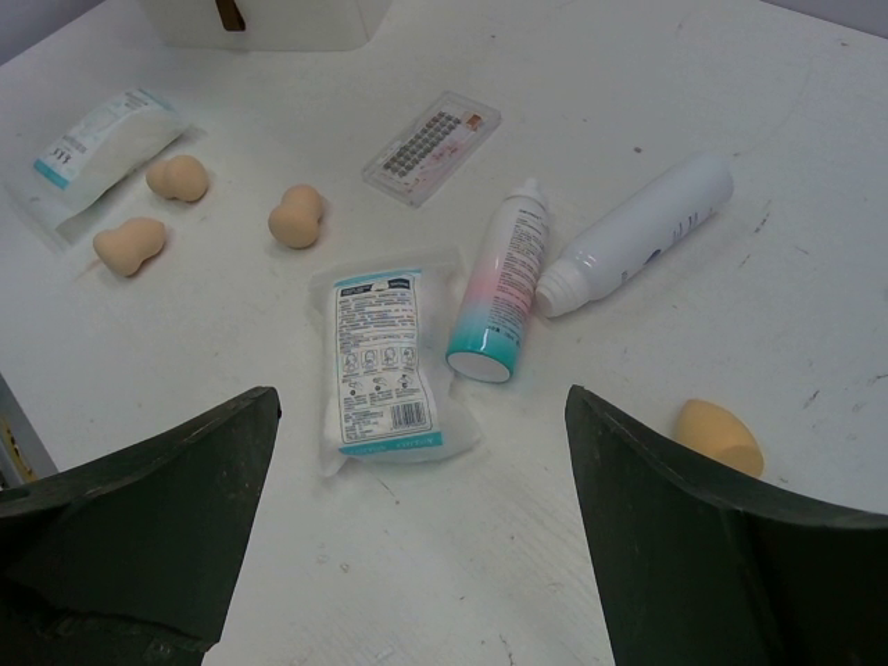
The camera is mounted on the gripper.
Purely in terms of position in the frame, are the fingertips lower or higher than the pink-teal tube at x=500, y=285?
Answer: Lower.
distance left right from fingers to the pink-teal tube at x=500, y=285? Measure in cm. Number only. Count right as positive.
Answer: 4.0
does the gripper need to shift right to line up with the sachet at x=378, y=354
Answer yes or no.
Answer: No.
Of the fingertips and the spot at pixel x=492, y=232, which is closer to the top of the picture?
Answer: The spot at pixel x=492, y=232.
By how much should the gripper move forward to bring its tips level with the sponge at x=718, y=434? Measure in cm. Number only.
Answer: 6.2
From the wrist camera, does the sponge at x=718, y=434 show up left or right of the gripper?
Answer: right
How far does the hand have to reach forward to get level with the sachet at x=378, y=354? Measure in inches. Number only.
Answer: 4.9
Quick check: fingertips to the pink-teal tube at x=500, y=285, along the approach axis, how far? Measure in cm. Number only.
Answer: 16.5
